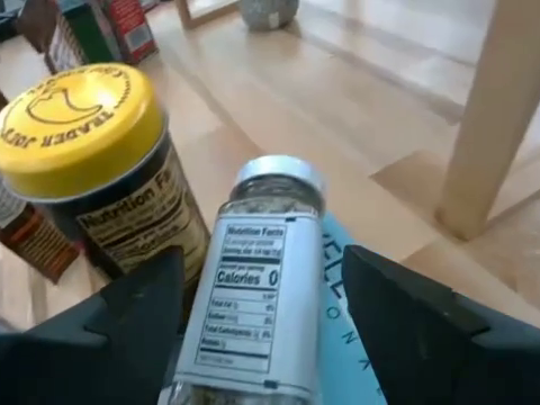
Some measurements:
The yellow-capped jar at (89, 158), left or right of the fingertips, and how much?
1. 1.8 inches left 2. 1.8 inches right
1.
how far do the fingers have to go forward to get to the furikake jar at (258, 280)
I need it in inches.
0.5 inches
